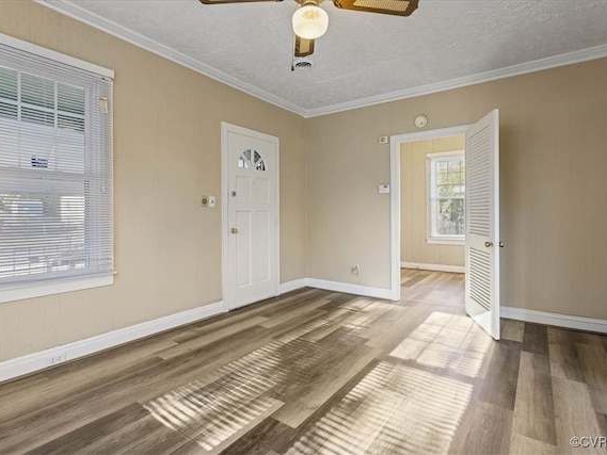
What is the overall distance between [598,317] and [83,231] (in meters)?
4.72

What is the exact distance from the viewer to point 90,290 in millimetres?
2621

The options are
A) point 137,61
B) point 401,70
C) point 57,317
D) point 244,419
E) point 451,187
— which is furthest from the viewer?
point 451,187

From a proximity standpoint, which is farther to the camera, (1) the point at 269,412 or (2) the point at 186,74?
(2) the point at 186,74

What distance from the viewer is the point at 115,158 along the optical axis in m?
2.76

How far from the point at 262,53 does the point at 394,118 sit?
6.54ft

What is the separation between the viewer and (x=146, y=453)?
1560 mm

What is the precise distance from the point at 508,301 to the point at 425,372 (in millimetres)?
1846

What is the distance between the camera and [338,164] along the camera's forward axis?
4862 mm

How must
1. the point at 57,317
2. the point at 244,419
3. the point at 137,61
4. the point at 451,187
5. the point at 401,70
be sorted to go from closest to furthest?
the point at 244,419
the point at 57,317
the point at 137,61
the point at 401,70
the point at 451,187

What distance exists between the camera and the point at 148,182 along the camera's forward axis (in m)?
3.01

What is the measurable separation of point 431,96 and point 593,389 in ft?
10.8

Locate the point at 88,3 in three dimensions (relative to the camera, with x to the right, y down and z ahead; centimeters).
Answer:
(-162, -168, 241)

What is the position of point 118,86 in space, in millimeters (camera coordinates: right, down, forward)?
(-1600, -1220, 2790)

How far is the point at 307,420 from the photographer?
1.83 metres

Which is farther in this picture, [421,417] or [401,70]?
[401,70]

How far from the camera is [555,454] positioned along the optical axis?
1590 millimetres

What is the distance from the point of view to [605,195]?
318 centimetres

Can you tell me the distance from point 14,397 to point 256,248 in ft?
8.83

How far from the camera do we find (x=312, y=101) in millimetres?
4610

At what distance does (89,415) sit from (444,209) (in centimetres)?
658

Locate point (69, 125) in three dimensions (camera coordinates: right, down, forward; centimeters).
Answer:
(-182, -80, 250)
